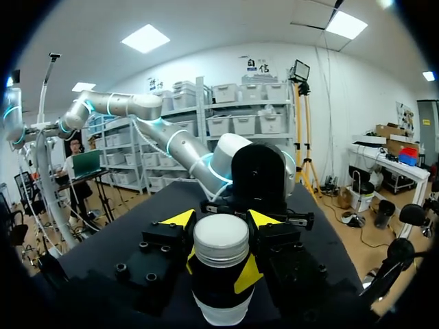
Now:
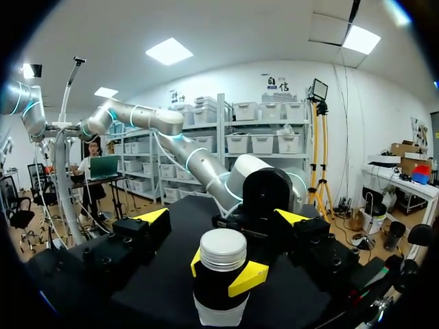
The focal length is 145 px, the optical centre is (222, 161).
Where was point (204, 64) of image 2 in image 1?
[181, 49]
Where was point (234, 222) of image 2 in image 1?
[225, 205]
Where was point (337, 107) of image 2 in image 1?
[320, 88]
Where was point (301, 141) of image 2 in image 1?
[283, 121]
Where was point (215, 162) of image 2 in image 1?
[197, 144]
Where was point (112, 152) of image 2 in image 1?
[93, 147]
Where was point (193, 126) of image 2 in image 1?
[172, 111]
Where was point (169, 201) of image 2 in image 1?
[154, 190]
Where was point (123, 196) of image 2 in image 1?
[109, 191]
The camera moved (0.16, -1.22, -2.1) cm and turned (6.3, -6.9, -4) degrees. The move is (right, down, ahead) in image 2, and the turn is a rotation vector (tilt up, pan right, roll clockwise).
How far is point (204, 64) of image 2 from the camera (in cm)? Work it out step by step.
Match in image 1: (181, 49)
Lens distortion: too large to triangulate
Depth by eye ≈ 226.6 cm
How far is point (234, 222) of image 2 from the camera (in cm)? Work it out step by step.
Match in image 1: (225, 205)
Lens distortion: small
Corrected for the turn = (225, 205) rotated by (-6.3, 6.9, 4) degrees = (239, 224)
Shift in x = 239 - 234 = 5 px, too small to triangulate
Depth by eye ≈ 19.9 cm
